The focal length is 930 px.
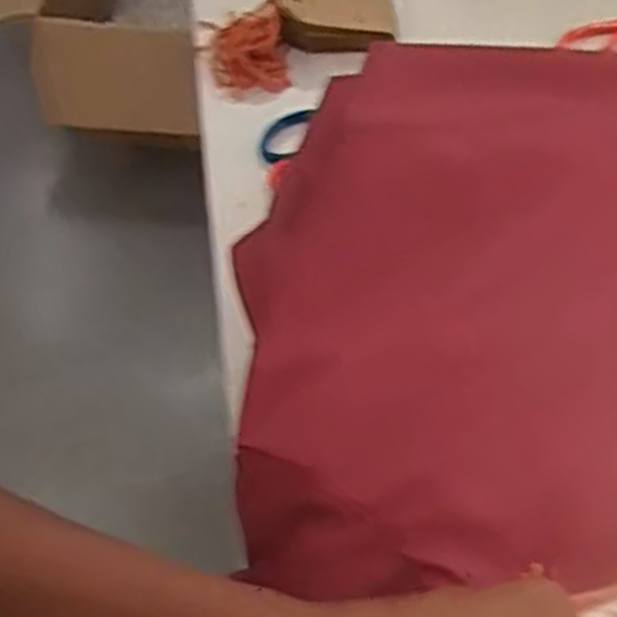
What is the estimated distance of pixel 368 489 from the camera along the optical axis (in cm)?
37.7

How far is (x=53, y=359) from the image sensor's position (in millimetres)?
1827

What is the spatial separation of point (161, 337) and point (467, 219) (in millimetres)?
1386

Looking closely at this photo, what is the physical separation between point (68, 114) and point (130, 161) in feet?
0.40

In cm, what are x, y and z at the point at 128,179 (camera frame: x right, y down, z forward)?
(-30.8, -22.4, 165.7)

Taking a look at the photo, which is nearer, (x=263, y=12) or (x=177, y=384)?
(x=263, y=12)

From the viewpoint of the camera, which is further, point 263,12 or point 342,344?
point 263,12

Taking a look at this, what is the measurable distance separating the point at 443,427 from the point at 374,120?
0.17 metres

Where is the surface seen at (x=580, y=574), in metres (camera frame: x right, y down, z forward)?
(0.106, 0.104, 0.356)

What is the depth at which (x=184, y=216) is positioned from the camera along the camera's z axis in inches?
65.35

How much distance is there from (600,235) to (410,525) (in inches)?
6.52

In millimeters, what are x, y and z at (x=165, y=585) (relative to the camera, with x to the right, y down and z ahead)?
(-44, 86, 298)

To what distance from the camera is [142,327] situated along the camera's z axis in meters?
1.77

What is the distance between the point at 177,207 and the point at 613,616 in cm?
137.2

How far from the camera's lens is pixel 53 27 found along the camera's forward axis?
1.46 meters

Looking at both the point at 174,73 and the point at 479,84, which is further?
the point at 174,73

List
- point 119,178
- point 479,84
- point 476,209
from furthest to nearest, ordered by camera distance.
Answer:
point 119,178, point 479,84, point 476,209

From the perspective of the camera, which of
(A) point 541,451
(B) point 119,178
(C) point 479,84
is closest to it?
(A) point 541,451

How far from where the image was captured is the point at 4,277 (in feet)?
5.88

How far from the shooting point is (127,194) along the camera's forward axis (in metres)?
1.67

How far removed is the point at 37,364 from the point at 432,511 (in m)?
1.56

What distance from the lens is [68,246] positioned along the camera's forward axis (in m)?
1.75

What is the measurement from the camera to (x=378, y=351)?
389 mm
